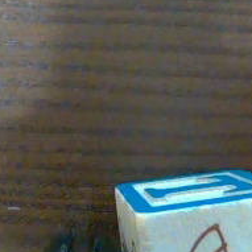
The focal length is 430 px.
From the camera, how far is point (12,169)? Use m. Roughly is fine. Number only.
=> 0.10
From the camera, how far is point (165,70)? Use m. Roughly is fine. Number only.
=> 0.10
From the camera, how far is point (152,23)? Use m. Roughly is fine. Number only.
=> 0.10
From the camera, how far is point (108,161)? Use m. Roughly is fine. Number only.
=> 0.10
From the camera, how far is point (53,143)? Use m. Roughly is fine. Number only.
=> 0.10
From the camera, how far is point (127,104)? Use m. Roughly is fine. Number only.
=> 0.10
